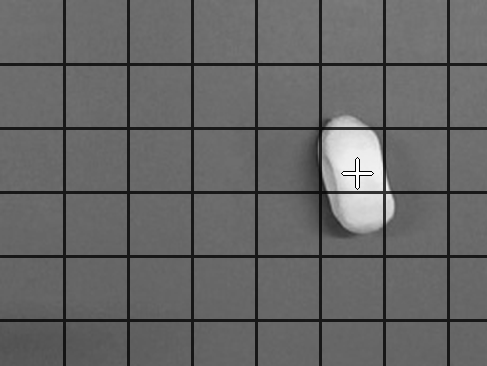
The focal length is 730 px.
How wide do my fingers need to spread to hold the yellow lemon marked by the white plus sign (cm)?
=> 4.5cm
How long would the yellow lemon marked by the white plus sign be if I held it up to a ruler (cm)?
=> 8.9cm
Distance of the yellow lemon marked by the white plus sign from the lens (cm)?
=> 51.3cm
